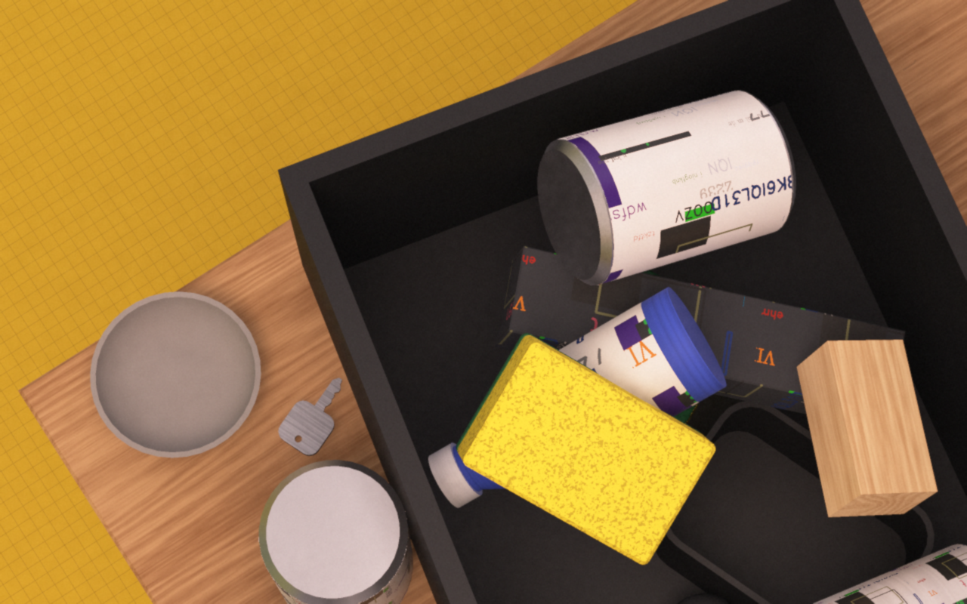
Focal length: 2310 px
Operator: How far would I have to move to get from the sponge at (584, 449) to the bowl at (175, 374) in a straight line?
Robot: 0.28 m
Operator: Estimate the camera's range to the bowl at (175, 374).
Robot: 1.27 m
Operator: What's the depth of the spot at (709, 4) in this frame?
Robot: 1.33 m
Operator: Depth to the key at (310, 422), please.
Robot: 1.26 m
Operator: Okay, the spot at (526, 230) versus the block at (866, 428): which one's closer to the camera?
Robot: the block at (866, 428)
